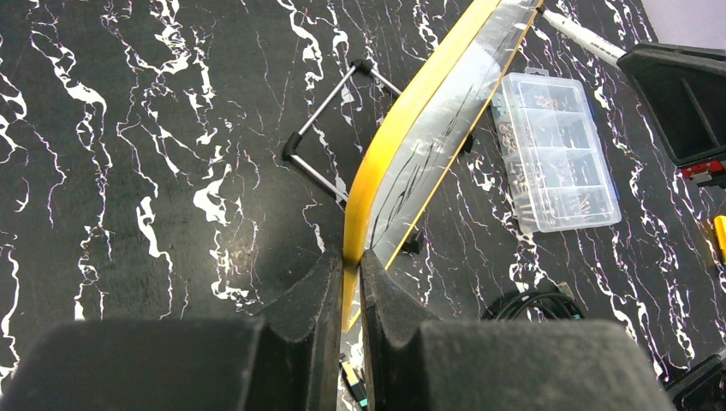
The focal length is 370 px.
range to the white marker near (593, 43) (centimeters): 25.6
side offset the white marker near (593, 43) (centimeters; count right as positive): 16.9
